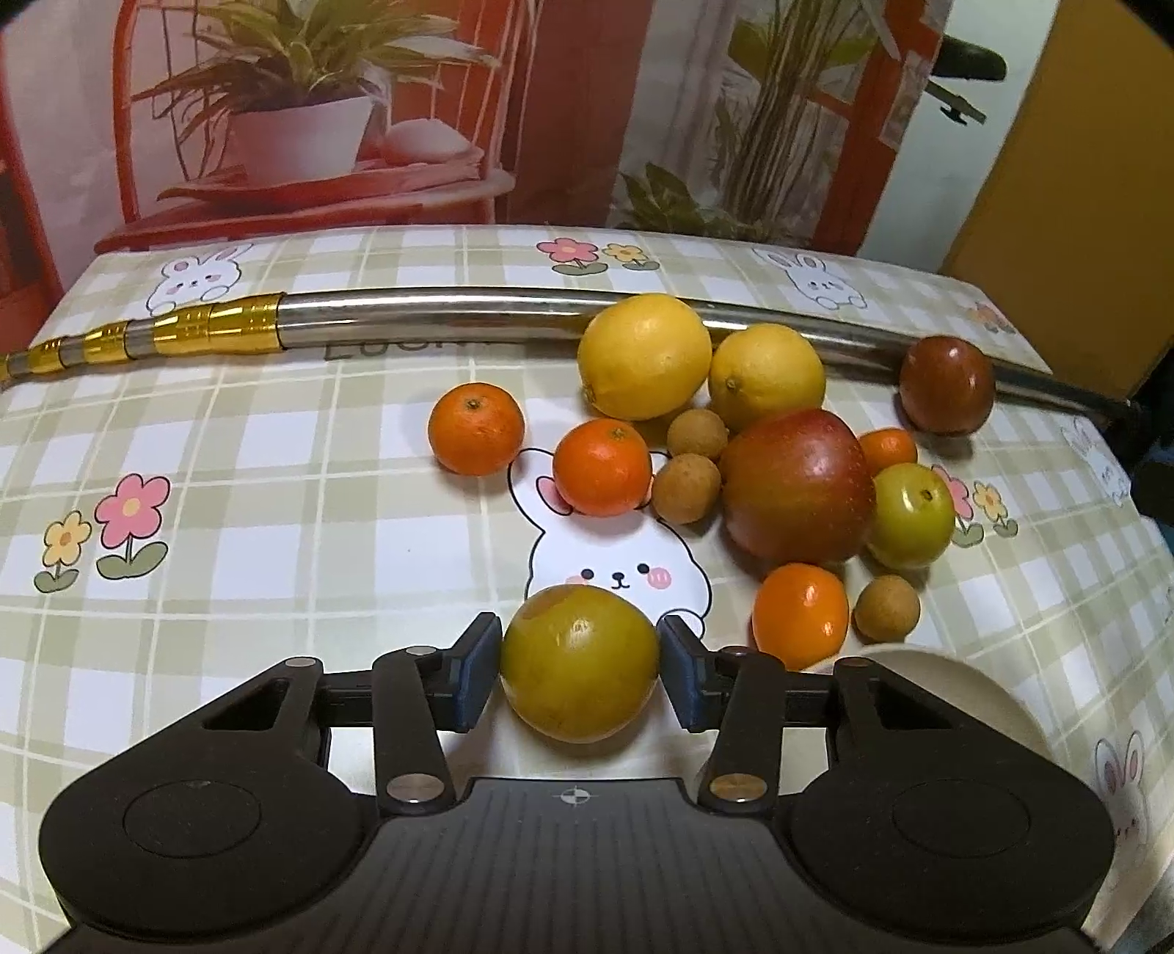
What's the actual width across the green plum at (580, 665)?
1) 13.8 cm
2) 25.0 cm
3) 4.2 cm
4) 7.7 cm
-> 3
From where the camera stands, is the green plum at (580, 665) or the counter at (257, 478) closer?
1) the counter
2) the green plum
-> 2
